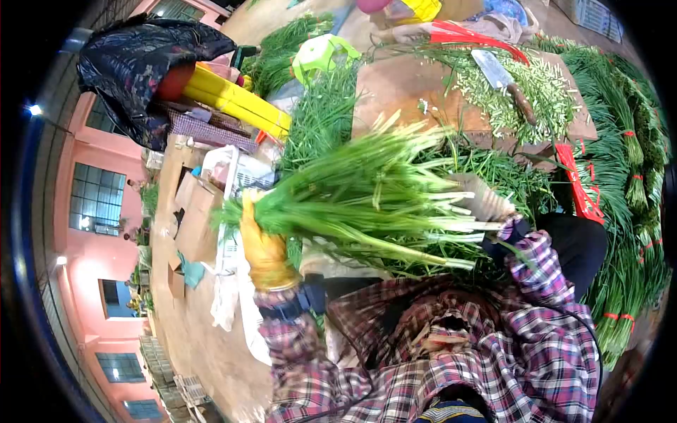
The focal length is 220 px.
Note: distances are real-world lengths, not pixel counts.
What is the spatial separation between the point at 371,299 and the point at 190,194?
3.213 ft

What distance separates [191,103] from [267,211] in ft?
2.686

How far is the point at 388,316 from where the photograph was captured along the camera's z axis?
0.388 m

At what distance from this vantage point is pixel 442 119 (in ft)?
1.557

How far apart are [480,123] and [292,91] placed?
129.6cm

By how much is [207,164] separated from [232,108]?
1.485ft

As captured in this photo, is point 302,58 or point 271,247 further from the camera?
point 302,58

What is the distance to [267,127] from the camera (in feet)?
3.370

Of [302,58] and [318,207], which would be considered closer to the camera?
[318,207]

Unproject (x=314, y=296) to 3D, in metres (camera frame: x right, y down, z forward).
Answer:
(-0.052, 0.124, 0.308)

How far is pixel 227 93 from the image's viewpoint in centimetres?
73.7

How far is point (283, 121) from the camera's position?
1054mm

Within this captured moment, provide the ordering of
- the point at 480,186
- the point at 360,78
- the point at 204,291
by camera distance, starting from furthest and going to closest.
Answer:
the point at 204,291, the point at 360,78, the point at 480,186

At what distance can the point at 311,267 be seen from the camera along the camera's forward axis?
446 millimetres

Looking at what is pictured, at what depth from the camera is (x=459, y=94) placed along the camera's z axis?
0.464 metres

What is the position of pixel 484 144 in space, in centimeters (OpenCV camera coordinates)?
(36.0, -18.3, 47.3)

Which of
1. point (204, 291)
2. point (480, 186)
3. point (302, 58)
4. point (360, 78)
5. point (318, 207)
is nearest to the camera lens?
point (318, 207)

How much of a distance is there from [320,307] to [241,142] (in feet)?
2.689

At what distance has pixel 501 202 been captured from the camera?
0.892 ft

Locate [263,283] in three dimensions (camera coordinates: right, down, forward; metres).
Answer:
(-0.110, 0.091, 0.256)

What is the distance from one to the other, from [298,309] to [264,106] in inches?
38.00

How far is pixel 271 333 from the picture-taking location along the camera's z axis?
10.52 inches

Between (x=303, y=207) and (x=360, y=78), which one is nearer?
(x=303, y=207)
